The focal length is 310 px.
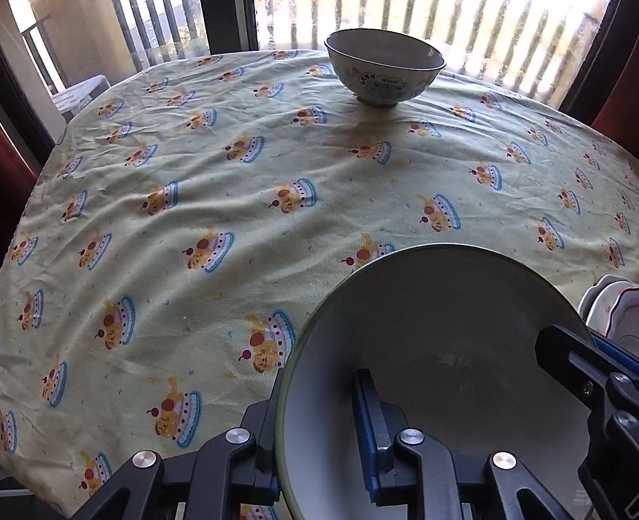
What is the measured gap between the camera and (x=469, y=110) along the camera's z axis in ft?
1.069

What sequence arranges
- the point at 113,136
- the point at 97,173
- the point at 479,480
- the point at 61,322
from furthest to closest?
the point at 113,136, the point at 97,173, the point at 61,322, the point at 479,480

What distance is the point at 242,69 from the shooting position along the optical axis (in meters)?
0.359

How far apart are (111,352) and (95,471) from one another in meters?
0.088

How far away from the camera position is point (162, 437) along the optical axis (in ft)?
0.493

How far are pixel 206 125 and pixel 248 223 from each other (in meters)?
0.149

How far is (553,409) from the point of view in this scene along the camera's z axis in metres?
0.090

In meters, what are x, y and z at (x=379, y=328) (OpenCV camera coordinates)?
(0.021, 0.024, 0.106)

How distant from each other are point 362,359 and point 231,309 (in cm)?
11.4

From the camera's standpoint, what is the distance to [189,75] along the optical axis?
1.187 feet

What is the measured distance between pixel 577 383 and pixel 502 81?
7.683ft

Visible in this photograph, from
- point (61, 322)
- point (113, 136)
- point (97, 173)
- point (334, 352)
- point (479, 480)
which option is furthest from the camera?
point (113, 136)

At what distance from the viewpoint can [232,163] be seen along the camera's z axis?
0.854 ft

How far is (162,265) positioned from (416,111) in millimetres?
303

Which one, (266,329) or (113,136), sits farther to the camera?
(113,136)

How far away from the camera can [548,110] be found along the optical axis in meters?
0.363

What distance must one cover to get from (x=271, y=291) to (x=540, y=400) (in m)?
0.166

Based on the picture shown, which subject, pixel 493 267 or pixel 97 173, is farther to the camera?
pixel 97 173

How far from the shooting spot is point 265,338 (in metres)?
0.184

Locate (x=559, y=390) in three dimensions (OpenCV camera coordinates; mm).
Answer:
(99, 50, 90)

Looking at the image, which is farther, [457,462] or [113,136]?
[113,136]

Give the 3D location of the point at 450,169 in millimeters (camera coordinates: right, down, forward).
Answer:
(122, -87, 264)

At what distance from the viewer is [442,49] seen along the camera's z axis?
155.8cm
